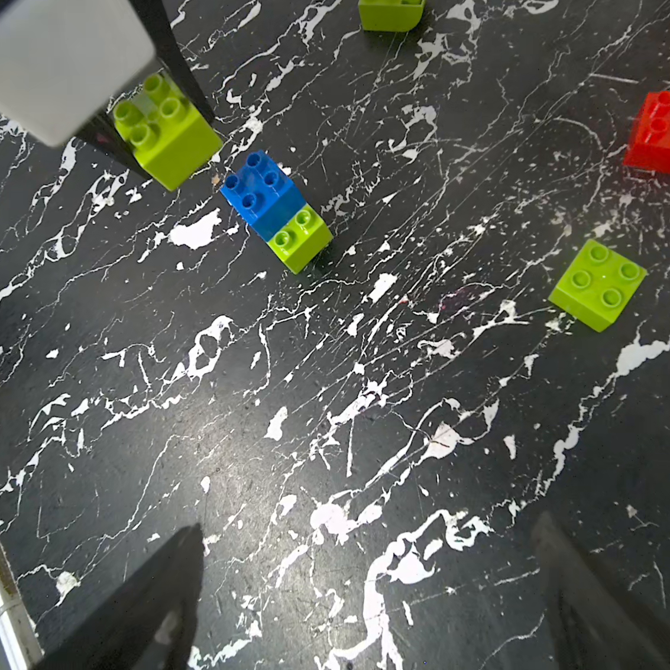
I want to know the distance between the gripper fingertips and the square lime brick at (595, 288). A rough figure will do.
approximately 17cm

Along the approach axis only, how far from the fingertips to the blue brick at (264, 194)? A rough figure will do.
approximately 15cm

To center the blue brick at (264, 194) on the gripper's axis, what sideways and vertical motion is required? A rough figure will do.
6cm to the left, 5cm up

